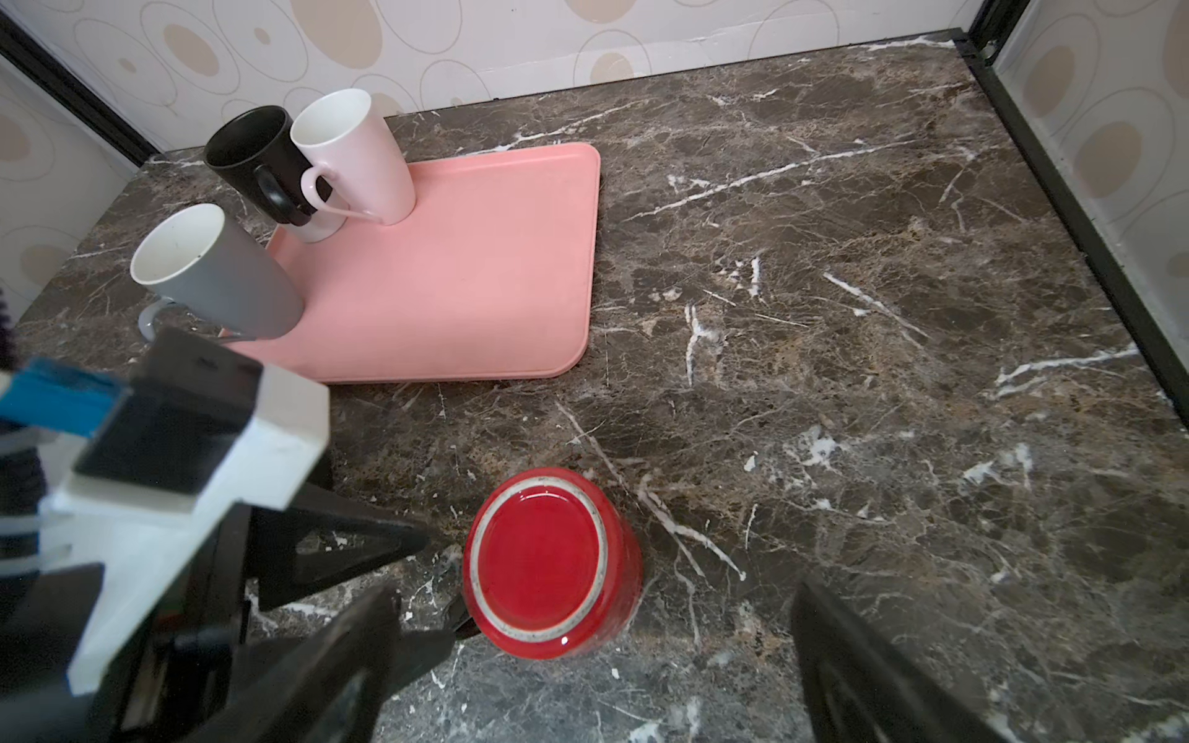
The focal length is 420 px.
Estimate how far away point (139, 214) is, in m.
0.581
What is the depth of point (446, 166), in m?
0.486
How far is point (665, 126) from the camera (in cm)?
46.2
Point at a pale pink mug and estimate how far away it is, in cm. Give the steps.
Position in the image: (348, 166)
Opposite edges: (301, 186), (395, 143)
Apparent span = √((395 − 301)² + (186 − 143)²) = 103 px
Real span ≈ 9.4 cm
Depth = focal length × real span / apparent span = 420 × 9.4 / 103 = 38.3 cm
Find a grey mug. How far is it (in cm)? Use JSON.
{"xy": [200, 261], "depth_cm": 32.6}
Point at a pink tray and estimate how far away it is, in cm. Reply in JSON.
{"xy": [448, 295], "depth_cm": 40.1}
